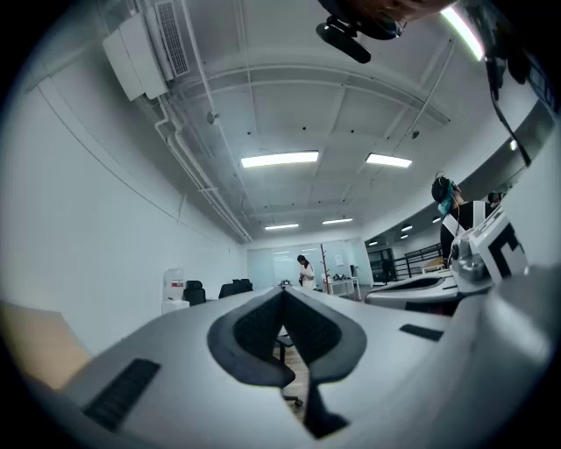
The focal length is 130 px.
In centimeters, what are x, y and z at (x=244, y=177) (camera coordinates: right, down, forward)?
(-88.5, -118.0, 313.8)

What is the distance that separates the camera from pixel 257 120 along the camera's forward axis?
185.6 cm

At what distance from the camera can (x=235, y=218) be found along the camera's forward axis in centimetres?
327.6

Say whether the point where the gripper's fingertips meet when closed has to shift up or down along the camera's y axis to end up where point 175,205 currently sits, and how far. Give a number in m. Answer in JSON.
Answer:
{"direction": "up", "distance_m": 0.364}

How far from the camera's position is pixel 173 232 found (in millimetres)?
1733

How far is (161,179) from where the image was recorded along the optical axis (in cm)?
148.3

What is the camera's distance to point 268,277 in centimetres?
472.9

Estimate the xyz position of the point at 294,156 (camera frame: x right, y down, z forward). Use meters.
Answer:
(0.191, -0.969, 1.749)

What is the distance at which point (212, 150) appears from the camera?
7.336 ft

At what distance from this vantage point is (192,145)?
6.376ft

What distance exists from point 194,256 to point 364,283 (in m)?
6.148

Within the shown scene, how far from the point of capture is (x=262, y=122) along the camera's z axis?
1.901 meters

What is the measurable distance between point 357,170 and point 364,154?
1.981 feet

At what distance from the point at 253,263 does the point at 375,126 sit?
5.437 metres

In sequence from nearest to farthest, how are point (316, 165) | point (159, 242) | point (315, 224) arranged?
point (159, 242) < point (316, 165) < point (315, 224)

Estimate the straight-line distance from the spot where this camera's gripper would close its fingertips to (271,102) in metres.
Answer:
2.434

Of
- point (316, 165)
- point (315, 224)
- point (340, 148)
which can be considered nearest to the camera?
point (340, 148)

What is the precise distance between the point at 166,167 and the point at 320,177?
11.321 ft

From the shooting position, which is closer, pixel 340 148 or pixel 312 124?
pixel 312 124

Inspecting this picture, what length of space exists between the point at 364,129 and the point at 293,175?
6.419 ft

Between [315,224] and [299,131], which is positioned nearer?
[299,131]

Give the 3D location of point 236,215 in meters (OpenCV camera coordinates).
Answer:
(-1.511, -0.326, 4.381)

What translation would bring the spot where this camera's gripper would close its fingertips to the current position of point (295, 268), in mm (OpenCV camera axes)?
(570, 1613, 4746)

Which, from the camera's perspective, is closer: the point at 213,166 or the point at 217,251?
the point at 213,166

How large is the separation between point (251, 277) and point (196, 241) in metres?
2.940

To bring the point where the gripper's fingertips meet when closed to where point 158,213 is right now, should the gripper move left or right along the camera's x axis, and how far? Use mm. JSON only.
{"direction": "left", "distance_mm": 1683}

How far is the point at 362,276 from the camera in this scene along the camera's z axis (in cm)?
498.8
